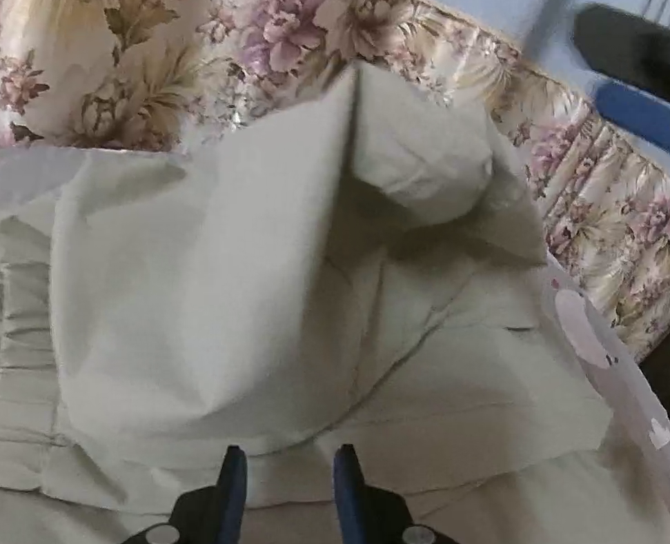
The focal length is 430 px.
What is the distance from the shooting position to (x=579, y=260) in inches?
32.94

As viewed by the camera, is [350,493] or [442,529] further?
[442,529]

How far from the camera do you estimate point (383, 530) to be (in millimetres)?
77

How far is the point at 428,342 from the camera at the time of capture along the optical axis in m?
0.237

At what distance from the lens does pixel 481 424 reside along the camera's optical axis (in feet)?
0.690

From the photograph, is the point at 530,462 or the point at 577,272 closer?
the point at 530,462

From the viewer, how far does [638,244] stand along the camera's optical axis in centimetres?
73.4

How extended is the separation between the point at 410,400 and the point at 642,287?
890 mm

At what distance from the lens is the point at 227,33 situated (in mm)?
422

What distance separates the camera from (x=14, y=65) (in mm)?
271

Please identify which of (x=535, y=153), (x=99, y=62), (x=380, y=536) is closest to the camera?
(x=380, y=536)

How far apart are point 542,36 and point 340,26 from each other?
14.01 inches

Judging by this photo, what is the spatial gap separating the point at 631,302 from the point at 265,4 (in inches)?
36.45

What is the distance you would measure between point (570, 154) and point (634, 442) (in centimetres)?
47.0

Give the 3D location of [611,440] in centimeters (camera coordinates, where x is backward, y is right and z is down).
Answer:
(-30.0, 25.4, 13.6)

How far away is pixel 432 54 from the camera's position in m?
0.512

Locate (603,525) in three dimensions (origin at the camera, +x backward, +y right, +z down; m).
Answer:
(-0.220, 0.202, 0.168)
